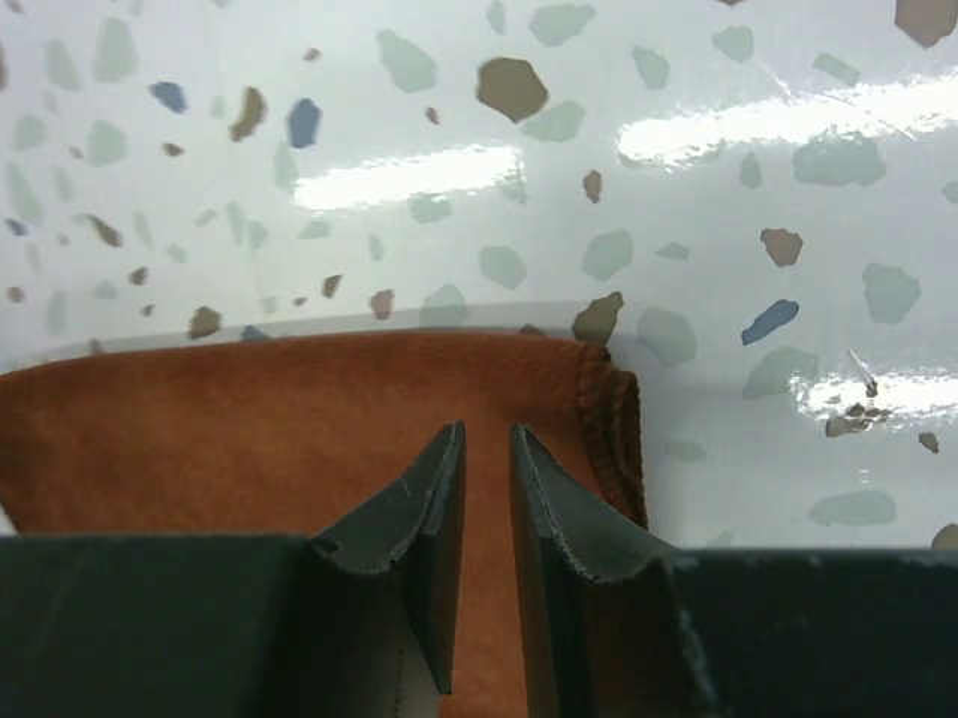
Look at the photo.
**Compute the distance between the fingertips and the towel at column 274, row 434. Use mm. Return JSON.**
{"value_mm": 100}

